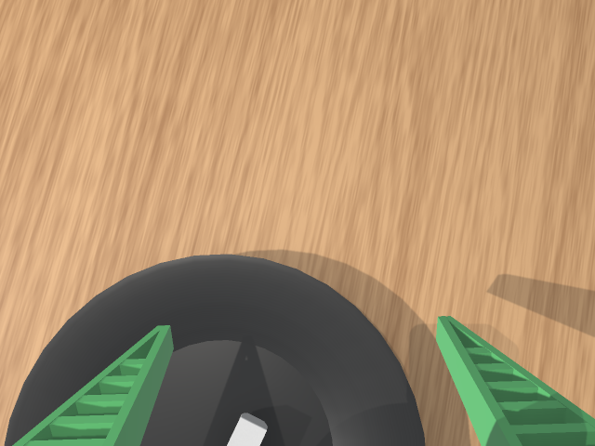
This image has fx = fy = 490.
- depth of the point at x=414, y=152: 247 mm
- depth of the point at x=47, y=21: 254 mm
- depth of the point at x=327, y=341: 220 mm
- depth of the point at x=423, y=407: 228 mm
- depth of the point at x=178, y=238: 238 mm
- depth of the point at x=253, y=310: 223 mm
